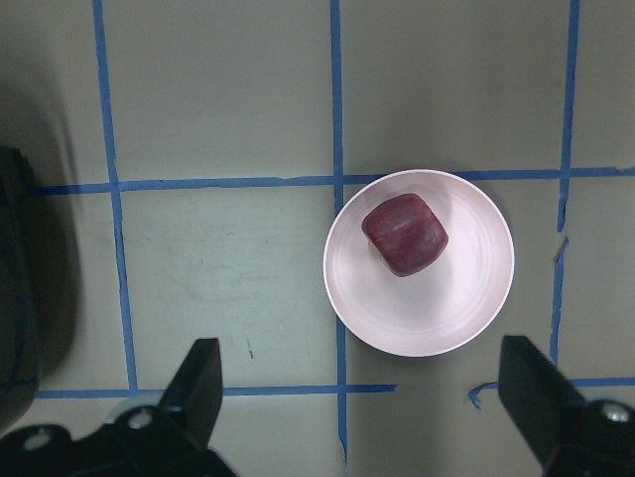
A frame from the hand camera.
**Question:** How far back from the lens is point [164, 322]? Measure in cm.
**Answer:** 51.4 cm

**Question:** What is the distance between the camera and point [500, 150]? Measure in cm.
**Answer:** 48.4 cm

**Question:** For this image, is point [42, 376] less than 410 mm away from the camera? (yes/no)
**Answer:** No

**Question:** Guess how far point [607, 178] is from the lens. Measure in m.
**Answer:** 0.488 m

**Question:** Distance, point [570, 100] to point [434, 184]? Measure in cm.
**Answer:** 16.5 cm

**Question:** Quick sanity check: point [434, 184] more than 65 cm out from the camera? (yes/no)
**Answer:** No

